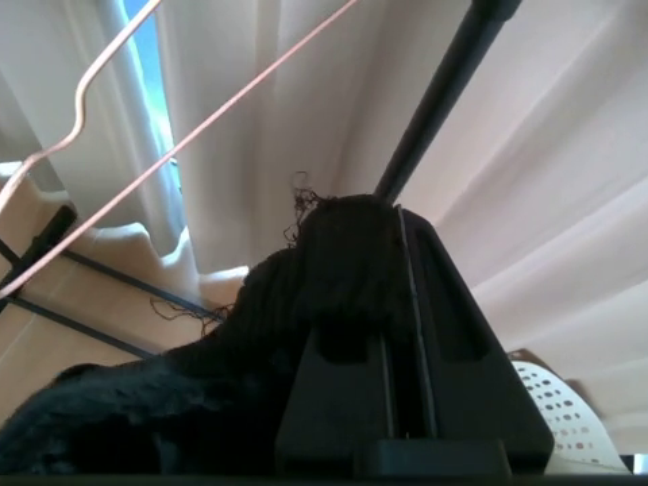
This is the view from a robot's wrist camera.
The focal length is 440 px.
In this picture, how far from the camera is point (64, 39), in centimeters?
Around 71.7 cm.
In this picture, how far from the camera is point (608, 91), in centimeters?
Around 39.4 cm.
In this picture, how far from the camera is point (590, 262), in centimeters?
Around 61.0 cm.
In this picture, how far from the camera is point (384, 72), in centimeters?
Around 50.5 cm.
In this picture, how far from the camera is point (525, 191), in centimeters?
Around 55.3 cm.
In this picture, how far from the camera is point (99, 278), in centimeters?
Around 121.7 cm.
